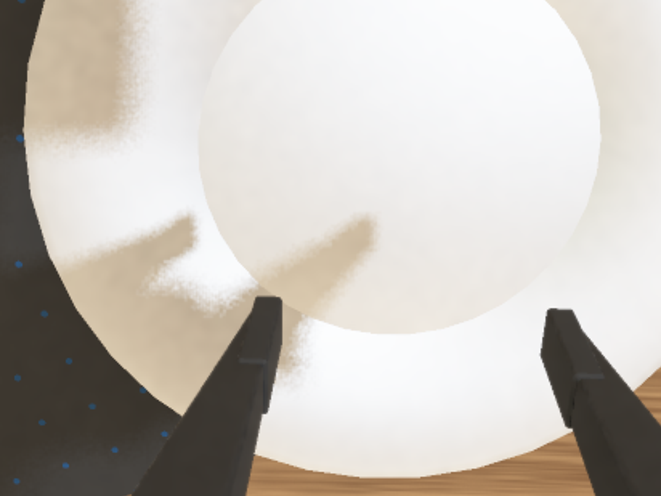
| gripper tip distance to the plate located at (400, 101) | 3.6 inches |
